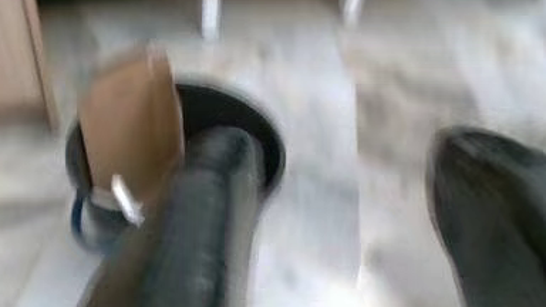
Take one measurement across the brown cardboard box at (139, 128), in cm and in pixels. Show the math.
Physical size ≈ 14.6 cm
Edges: (84, 141), (180, 120)
Size in pixels = √((180 - 84)² + (141 - 120)²) = 98 px
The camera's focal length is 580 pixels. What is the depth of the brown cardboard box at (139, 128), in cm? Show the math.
Distance from the camera = focal length · physical size / size in pixels = 580 · 14.6 / 98 = 86.4 cm
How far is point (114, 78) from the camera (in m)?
0.789
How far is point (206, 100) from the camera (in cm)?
90.7
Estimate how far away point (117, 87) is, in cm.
80.4
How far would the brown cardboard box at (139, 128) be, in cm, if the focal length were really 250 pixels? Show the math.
Distance from the camera = focal length · physical size / size in pixels = 250 · 14.6 / 98 = 37.2 cm
